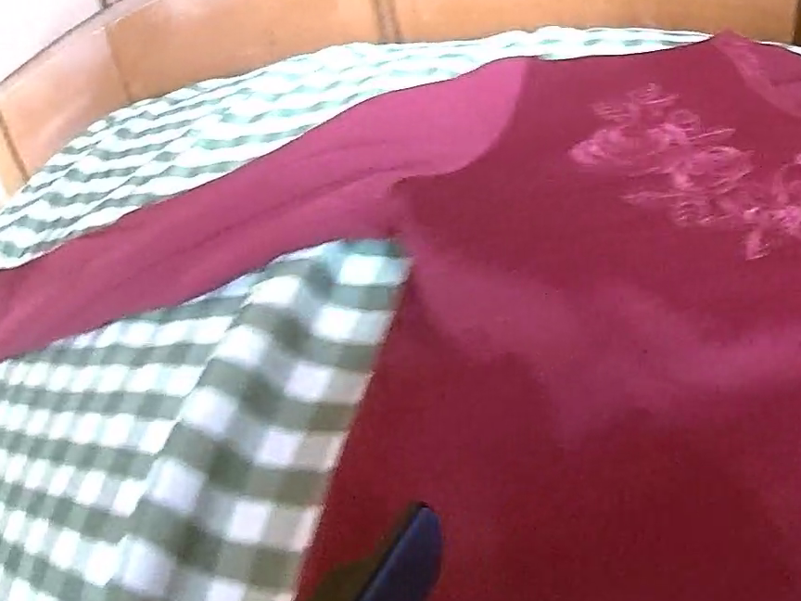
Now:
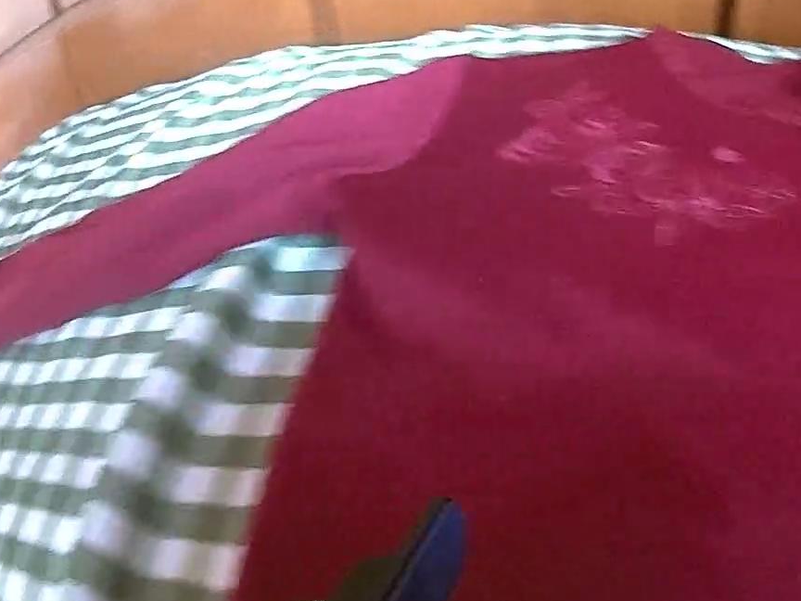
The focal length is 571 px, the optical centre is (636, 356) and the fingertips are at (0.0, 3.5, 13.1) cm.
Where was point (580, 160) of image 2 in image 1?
[654, 165]
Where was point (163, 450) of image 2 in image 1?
[209, 478]
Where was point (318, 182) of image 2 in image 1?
[378, 184]
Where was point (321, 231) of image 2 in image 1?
[381, 235]
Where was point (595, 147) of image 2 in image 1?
[669, 151]
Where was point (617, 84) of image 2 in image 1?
[687, 88]
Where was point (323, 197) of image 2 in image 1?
[383, 199]
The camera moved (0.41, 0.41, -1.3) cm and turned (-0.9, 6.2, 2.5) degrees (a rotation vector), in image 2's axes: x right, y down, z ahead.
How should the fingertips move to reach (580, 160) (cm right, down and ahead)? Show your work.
Match in image 1: (654, 165)
Lens distortion: small
Without the rotation = (654, 165) rotated by (0.9, -6.2, -2.5) degrees = (583, 155)
Parallax in y = 155 − 160 = -5 px, too small to triangulate
Depth ≈ 24.3 cm
Right of the camera ≈ -2.5 cm
Down from the camera ≈ -8.7 cm
From the fingertips = (right, down, depth) − fingertips = (-2.5, -8.7, 24.3) − (0.0, 3.5, 13.1) = (-2.5, -12.2, 11.2) cm
Is that point where the fingertips would close? no
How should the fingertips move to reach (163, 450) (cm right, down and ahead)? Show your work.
Match in image 1: (209, 478)
Lens distortion: too large to triangulate
Depth ≈ 15.2 cm
Right of the camera ≈ -17.2 cm
Down from the camera ≈ 3.4 cm
From the fingertips = (right, down, depth) − fingertips = (-17.2, 3.4, 15.2) − (0.0, 3.5, 13.1) = (-17.2, -0.1, 2.1) cm
Is that point where the fingertips would close? no
